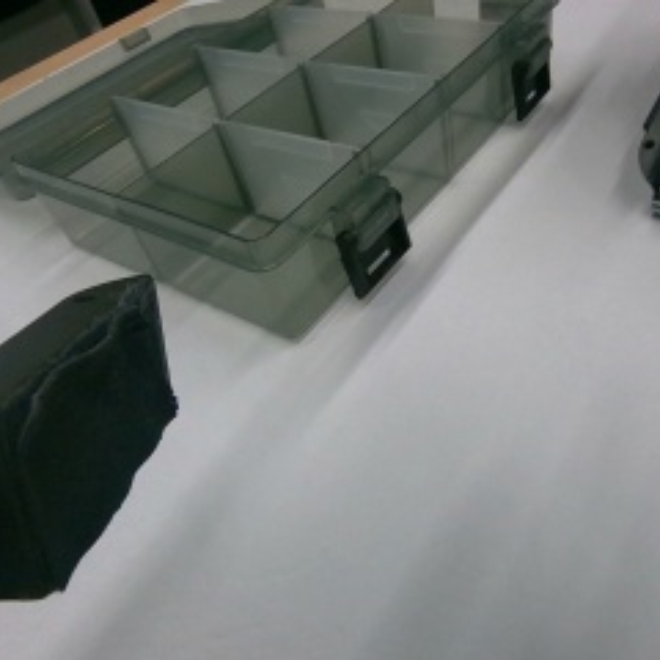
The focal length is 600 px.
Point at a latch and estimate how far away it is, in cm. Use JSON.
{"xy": [375, 243], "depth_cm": 18.9}
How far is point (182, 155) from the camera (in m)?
0.204
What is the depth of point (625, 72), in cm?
27.8
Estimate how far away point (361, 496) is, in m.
0.149
